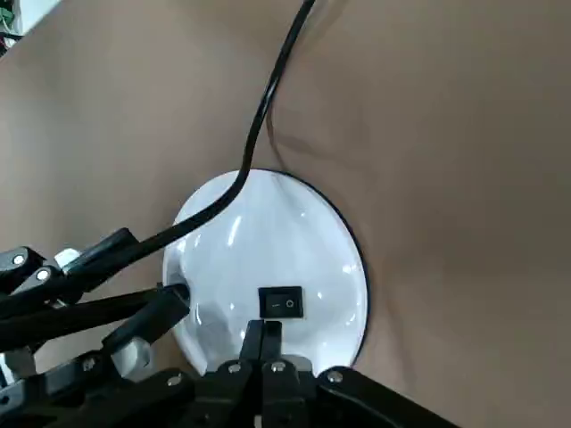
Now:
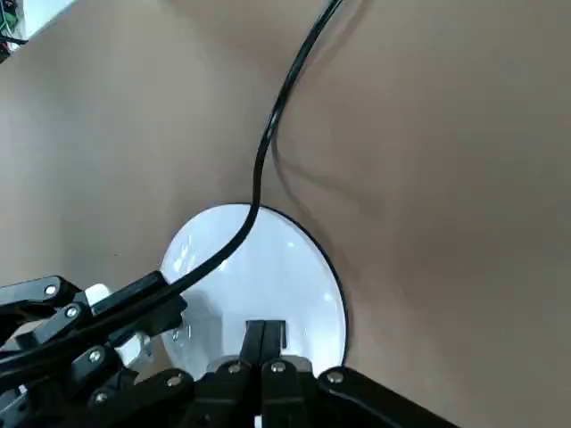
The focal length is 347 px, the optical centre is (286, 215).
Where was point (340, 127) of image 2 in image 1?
[335, 96]
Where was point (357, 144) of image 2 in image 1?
[353, 111]
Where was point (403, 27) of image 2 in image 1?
out of view
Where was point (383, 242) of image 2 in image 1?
[382, 211]
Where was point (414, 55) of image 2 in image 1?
[409, 18]
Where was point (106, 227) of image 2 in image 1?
[101, 217]
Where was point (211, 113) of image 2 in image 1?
[206, 93]
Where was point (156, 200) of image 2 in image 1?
[151, 185]
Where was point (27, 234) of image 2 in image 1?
[22, 229]
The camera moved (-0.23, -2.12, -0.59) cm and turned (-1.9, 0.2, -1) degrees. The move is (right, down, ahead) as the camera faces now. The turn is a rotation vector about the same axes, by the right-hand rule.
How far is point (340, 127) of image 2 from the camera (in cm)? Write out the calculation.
Same point in image 1: (335, 96)
Lens distortion: small
Corrected for the turn = (335, 96) rotated by (1.9, -0.2, 1) degrees = (337, 84)
Shift in y = 84 - 127 = -43 px
Pixels from centre = 84 - 215 = -131 px
Depth = (focal length · move down - pixels from centre · move ahead) / shift = (347 · (-2.12) - (-131) · (-0.59)) / (-43) = (-735.64 - 77.29) / (-43) = -812.93 / (-43) = 18.9 cm
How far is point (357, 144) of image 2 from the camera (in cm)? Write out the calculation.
Same point in image 1: (353, 111)
Lens distortion: small
Corrected for the turn = (353, 111) rotated by (1.9, -0.2, 1) degrees = (354, 100)
Shift in y = 100 - 144 = -44 px
Pixels from centre = 100 - 215 = -115 px
Depth = (focal length · move down - pixels from centre · move ahead) / shift = (347 · (-2.12) - (-115) · (-0.59)) / (-44) = (-735.64 - 67.85) / (-44) = -803.49 / (-44) = 18.3 cm
